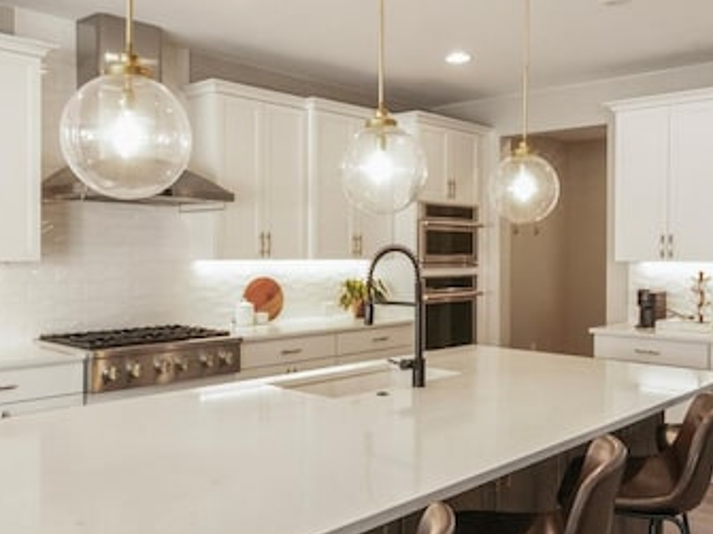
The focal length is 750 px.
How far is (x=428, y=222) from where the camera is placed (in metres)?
5.63

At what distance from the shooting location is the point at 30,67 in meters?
3.78

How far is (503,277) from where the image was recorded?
6.23m

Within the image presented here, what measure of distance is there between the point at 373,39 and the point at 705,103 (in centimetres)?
214

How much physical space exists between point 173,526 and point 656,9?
3.62 meters

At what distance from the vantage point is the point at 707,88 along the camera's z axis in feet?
15.4

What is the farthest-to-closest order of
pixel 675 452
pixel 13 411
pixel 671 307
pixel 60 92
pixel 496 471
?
pixel 671 307 → pixel 60 92 → pixel 13 411 → pixel 675 452 → pixel 496 471

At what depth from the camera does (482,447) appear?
183cm

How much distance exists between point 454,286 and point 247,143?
210 cm

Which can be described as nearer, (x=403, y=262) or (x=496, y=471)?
(x=496, y=471)

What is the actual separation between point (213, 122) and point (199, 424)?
2.80 m

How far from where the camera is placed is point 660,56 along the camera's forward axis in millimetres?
4747

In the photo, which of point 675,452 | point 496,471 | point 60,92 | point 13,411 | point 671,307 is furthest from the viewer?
point 671,307

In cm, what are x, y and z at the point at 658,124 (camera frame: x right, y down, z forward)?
(200, -94, 483)

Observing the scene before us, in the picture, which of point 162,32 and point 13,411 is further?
point 162,32

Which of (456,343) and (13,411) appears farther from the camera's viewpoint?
(456,343)

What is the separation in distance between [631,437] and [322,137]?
2.97m

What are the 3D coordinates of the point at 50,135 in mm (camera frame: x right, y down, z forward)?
(-1657, -717, 4131)

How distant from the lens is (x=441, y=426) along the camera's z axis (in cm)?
204

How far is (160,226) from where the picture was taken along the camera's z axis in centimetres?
459

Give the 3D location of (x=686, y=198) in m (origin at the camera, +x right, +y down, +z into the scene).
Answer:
(2.14, -0.44, 4.72)

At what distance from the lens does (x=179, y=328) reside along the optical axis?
4428 mm

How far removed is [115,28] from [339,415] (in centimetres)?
282
